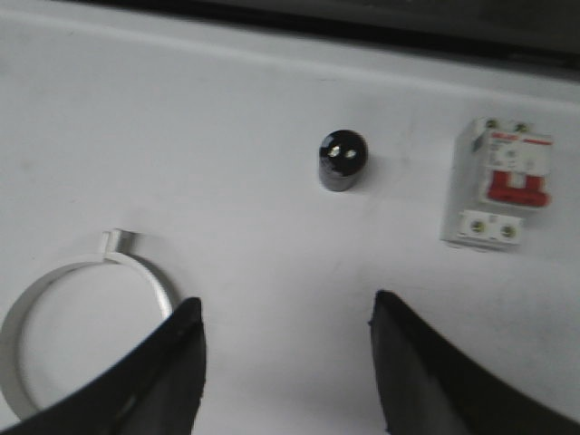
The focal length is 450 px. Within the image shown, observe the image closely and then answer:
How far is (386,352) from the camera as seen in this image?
0.102 meters

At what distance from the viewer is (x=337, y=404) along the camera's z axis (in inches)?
11.45

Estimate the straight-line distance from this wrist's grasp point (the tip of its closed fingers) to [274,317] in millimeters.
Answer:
191

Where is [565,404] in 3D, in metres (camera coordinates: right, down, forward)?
(0.178, 0.127, 0.287)

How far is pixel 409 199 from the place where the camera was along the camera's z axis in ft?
1.028

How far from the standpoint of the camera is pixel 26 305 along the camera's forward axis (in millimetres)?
308

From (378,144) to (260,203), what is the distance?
95mm

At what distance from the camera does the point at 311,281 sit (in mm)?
306

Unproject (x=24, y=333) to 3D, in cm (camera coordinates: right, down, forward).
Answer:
(-17.8, 8.6, 30.6)

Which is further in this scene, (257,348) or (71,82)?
(71,82)

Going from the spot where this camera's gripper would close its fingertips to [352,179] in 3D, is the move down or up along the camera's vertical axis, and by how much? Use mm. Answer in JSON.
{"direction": "up", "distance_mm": 49}

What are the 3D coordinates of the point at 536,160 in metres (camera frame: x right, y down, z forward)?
(0.136, -0.025, 0.246)

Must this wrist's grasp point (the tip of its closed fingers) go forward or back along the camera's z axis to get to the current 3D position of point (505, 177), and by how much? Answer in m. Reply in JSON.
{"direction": "forward", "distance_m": 0.126}

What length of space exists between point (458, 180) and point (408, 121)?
0.193 feet

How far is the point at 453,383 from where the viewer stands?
7.3cm

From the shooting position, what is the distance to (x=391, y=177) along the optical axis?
317 mm

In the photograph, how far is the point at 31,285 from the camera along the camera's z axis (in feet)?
1.005

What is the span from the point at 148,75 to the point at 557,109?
0.985 feet

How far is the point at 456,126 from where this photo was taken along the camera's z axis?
0.321m

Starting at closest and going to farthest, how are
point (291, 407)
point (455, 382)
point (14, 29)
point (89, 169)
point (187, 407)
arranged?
1. point (455, 382)
2. point (187, 407)
3. point (291, 407)
4. point (89, 169)
5. point (14, 29)

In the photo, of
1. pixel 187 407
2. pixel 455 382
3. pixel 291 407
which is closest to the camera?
pixel 455 382

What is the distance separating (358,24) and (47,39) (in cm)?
23.9

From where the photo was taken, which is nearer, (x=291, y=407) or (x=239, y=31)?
(x=291, y=407)

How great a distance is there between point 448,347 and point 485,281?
24.1 cm

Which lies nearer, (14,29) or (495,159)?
(495,159)

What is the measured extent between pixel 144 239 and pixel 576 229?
0.299 m

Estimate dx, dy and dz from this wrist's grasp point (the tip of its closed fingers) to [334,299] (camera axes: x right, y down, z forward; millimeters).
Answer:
(30, 31, 187)
